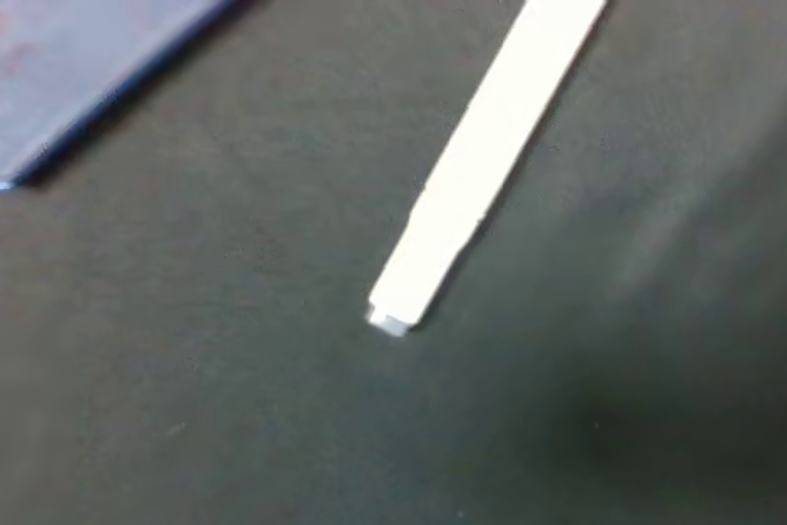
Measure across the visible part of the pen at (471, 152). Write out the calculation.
Actual size ≈ 1.8 cm
Edges: (450, 140), (511, 175)
Apparent size = √((511 - 450)² + (175 - 140)²) = 70 px
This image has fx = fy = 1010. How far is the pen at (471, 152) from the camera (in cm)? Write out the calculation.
Depth = focal length × actual size / apparent size = 1010 × 1.8 / 70 = 26.0 cm
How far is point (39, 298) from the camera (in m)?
0.25
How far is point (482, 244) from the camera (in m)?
0.27
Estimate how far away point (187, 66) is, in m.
0.25
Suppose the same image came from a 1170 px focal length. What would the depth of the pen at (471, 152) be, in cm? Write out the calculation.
Depth = focal length × actual size / apparent size = 1170 × 1.8 / 70 = 30.1 cm
